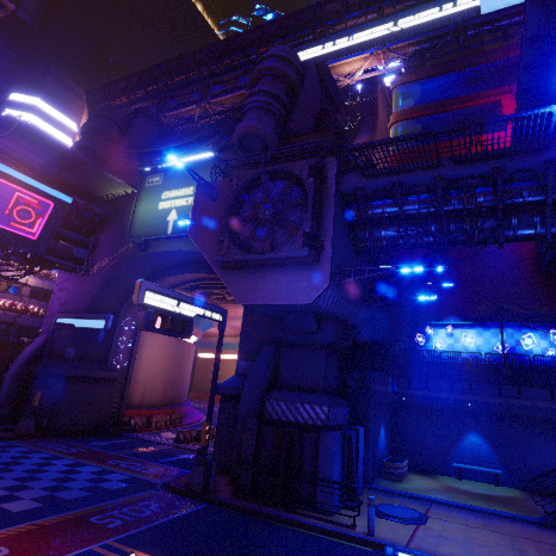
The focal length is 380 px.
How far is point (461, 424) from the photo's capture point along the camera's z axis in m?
22.8

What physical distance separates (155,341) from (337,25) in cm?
4098

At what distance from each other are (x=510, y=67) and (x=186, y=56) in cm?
4090

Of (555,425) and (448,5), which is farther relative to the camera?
(448,5)

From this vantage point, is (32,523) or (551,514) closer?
(32,523)

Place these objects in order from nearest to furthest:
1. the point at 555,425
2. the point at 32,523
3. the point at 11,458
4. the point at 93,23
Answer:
1. the point at 32,523
2. the point at 11,458
3. the point at 555,425
4. the point at 93,23

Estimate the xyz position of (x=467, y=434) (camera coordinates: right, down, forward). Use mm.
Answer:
(10945, 8957, 22545)

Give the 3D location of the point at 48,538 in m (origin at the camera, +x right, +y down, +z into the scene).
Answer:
(-6.12, 6.90, 10.85)

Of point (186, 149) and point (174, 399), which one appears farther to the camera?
point (174, 399)

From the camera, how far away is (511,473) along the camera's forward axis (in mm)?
21178

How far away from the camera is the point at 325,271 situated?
14374 millimetres

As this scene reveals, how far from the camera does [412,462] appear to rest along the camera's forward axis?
23495 millimetres

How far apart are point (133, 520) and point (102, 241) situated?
70.8 feet

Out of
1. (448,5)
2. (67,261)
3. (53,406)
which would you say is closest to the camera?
(53,406)

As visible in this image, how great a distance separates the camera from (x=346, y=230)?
16.5 m

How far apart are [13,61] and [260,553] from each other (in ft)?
289

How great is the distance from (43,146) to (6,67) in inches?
2646

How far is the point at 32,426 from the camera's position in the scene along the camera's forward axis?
24274mm

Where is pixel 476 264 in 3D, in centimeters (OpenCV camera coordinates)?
(1644, -124, 3122)

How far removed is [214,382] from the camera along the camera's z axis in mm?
16987

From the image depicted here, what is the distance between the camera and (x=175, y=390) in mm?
38948

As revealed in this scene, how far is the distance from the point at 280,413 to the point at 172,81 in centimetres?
5437

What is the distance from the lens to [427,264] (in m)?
18.9
